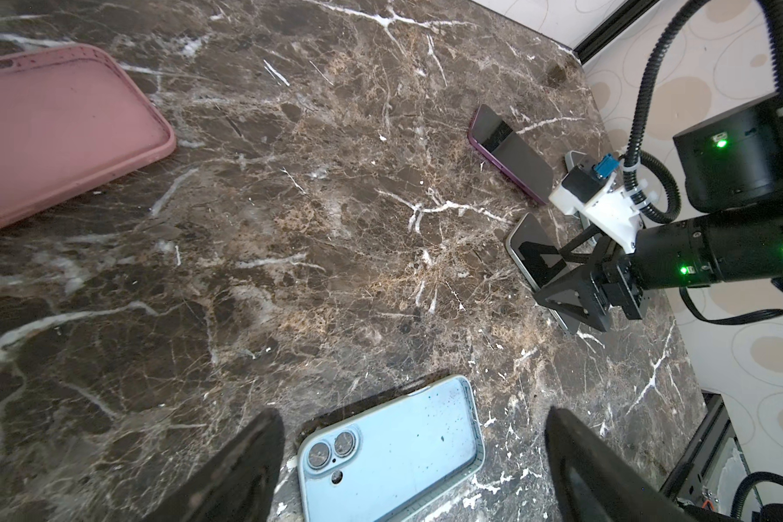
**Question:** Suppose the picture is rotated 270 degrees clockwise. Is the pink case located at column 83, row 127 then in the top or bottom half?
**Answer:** Bottom

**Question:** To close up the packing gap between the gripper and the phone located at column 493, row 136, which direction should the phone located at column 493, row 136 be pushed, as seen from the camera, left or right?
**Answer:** Left

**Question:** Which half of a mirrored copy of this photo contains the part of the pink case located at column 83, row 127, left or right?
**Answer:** Right

